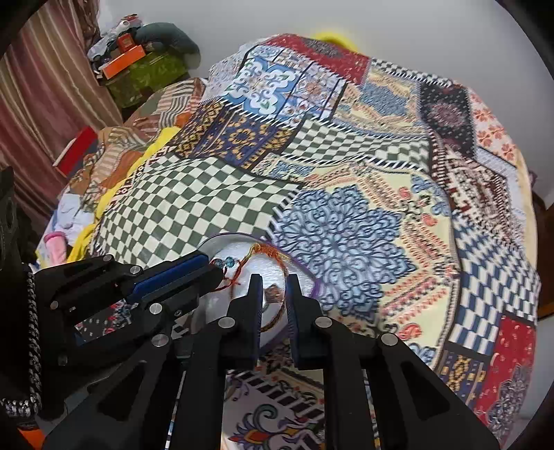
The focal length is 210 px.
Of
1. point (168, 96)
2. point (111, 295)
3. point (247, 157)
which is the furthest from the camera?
point (168, 96)

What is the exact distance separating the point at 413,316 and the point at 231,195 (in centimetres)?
20.4

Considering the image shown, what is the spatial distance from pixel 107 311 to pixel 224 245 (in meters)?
0.168

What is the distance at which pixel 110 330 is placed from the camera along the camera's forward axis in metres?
0.162

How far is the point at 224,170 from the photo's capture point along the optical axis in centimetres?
25.8

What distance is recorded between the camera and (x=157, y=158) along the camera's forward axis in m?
0.343

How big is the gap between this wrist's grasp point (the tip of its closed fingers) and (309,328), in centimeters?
5.6

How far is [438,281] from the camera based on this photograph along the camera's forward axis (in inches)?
4.74

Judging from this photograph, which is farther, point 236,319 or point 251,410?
point 251,410

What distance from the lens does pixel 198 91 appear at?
0.682m

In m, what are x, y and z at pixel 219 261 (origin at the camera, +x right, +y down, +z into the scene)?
(-0.043, 0.028, 0.173)

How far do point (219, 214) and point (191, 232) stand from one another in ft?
0.114

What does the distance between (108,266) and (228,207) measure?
13.4 cm

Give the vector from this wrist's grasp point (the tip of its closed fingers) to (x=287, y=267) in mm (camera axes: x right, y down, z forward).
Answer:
(11, -8, 22)

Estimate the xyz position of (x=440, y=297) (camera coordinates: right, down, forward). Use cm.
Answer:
(12.4, 5.0, 11.3)

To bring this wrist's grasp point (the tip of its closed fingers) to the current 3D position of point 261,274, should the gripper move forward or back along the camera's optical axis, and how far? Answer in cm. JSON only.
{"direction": "forward", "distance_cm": 2.8}

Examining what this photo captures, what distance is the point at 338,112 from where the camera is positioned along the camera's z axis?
317mm

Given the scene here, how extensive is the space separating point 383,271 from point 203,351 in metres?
0.146

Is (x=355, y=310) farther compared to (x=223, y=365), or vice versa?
(x=355, y=310)

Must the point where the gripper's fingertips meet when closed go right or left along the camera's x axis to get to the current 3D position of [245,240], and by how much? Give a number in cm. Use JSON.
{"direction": "left", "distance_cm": 2.1}

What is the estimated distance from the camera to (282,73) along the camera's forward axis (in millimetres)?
327

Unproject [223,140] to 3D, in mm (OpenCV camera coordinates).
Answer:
(-73, -138, 311)

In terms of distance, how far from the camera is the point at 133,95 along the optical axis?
100.5cm

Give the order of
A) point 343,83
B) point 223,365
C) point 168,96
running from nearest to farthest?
point 223,365, point 343,83, point 168,96

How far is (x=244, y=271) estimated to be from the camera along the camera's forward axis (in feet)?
0.536

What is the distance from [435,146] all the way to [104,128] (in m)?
1.087

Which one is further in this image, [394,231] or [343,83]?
[343,83]
